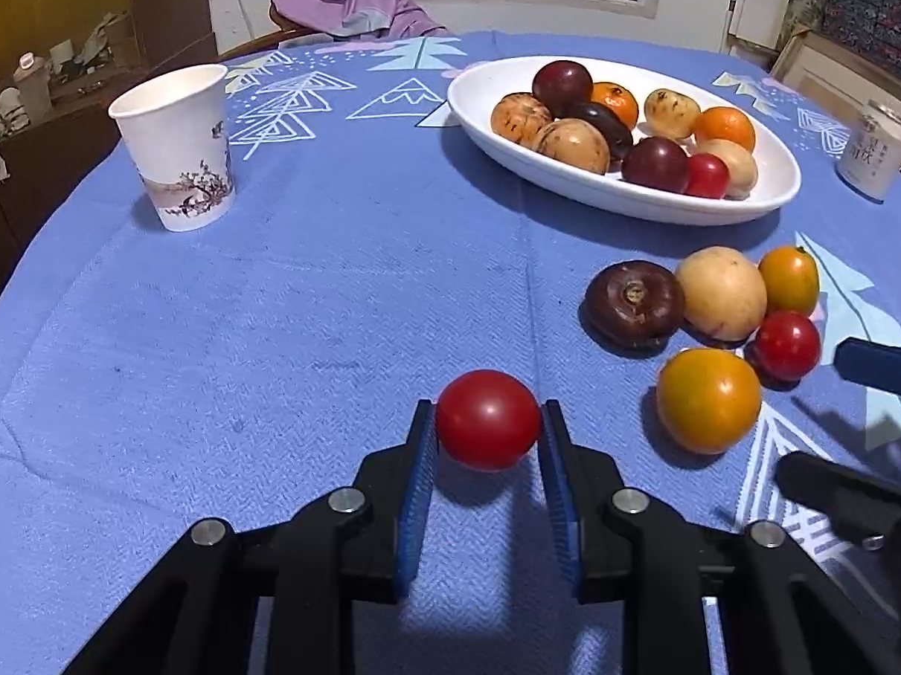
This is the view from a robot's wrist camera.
- farther target (the small red tomato @ 486,418, the paper cup): the paper cup
- object width the small red tomato @ 486,418: 0.03 m
- depth to the red fruit @ 706,169: 0.24 m
